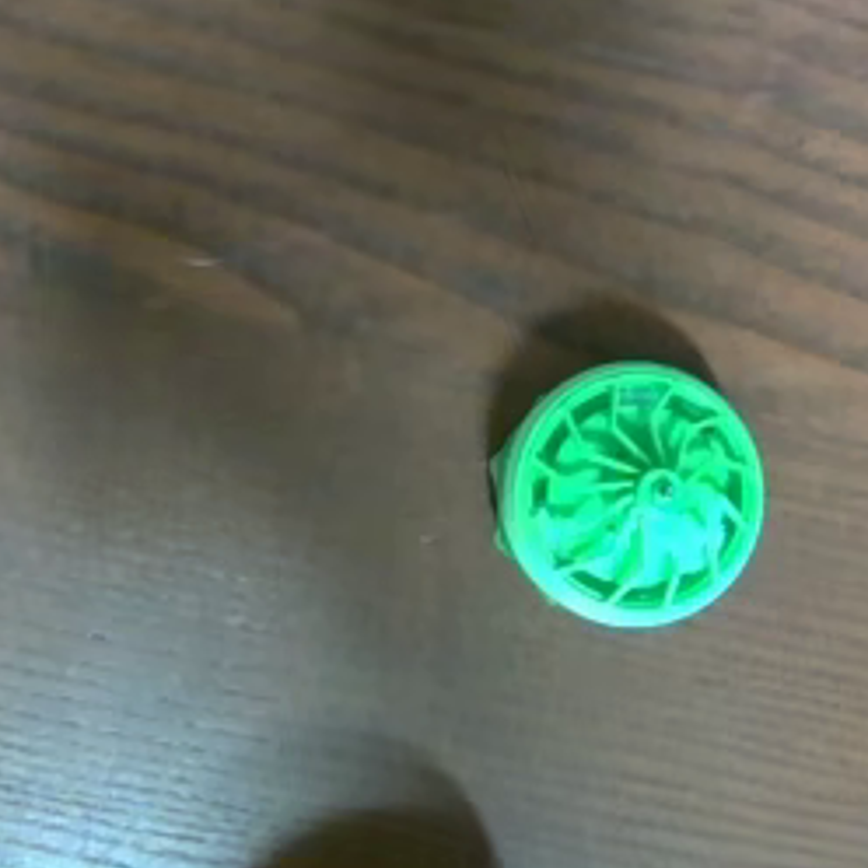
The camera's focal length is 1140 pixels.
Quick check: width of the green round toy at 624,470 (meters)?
Probably around 0.052 metres.

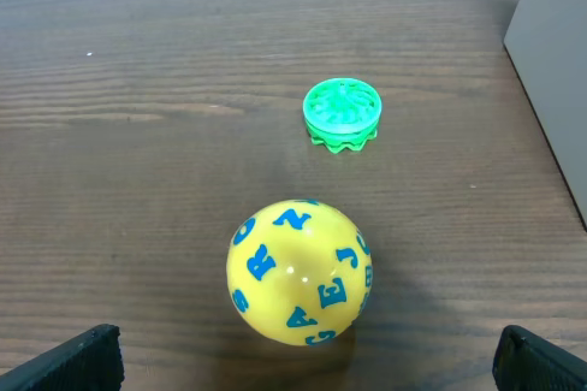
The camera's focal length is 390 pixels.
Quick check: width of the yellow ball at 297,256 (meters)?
Probably around 0.062 metres.

